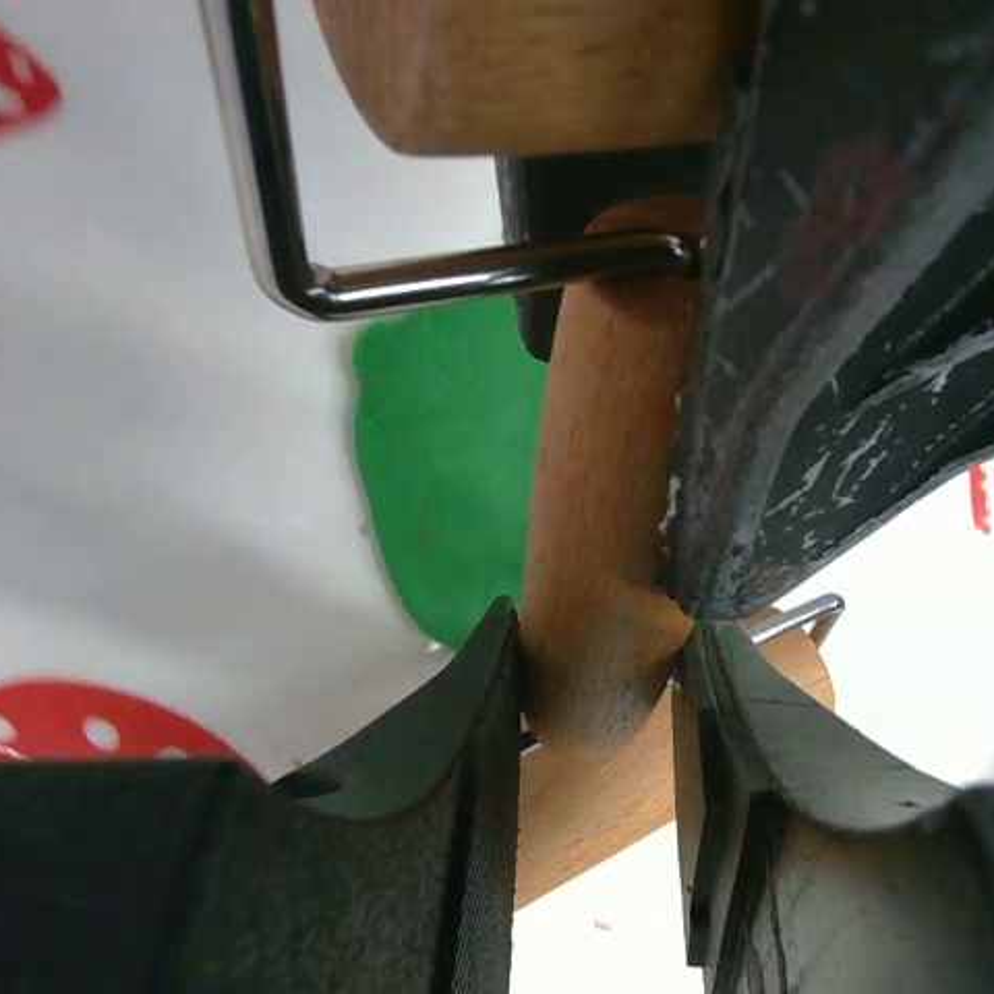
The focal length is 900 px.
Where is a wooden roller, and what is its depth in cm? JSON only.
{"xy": [481, 77], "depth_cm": 5.2}
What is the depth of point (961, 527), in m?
0.264
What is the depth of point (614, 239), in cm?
7.3
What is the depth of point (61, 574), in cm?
16.1
